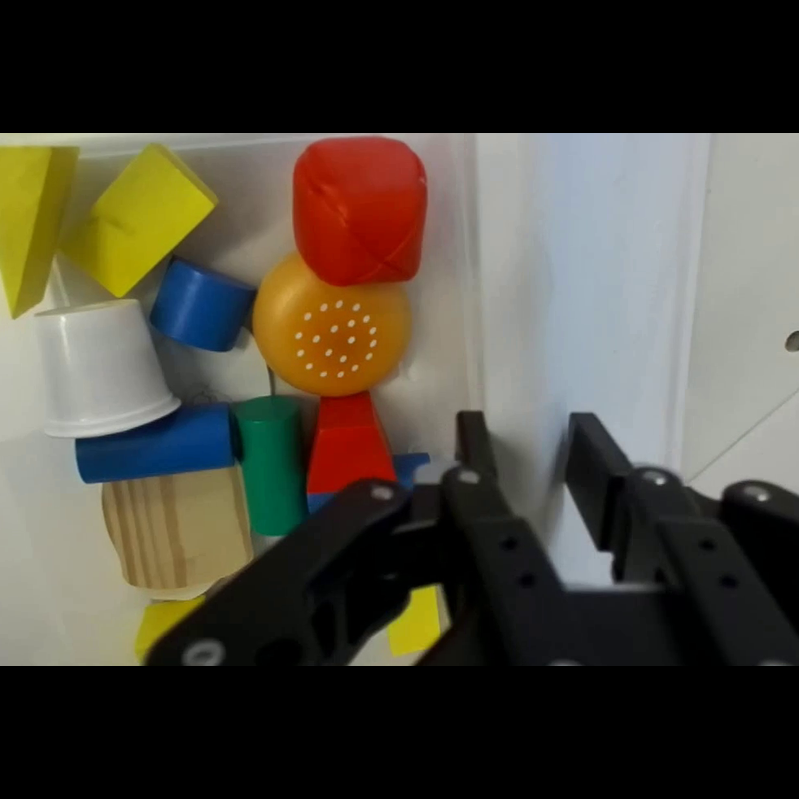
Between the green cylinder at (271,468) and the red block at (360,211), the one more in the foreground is the red block.
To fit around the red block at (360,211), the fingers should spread 5.0 cm.
